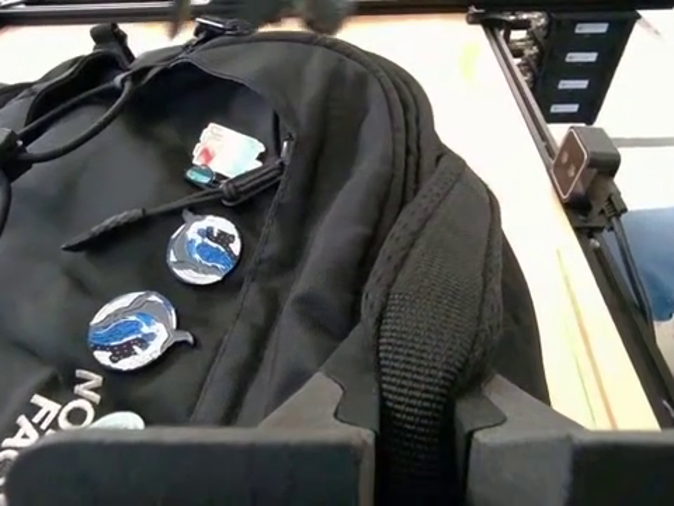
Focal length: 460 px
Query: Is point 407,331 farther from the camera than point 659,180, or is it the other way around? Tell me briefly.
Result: Depth comparison of point 407,331 and point 659,180: the farther is point 659,180.
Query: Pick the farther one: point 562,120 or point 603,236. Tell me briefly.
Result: Comparing how far point 562,120 and point 603,236 are from the camera, the farther is point 562,120.
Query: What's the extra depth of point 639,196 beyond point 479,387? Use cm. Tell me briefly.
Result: From the viewpoint, point 639,196 is farther than point 479,387 by approximately 144.4 centimeters.
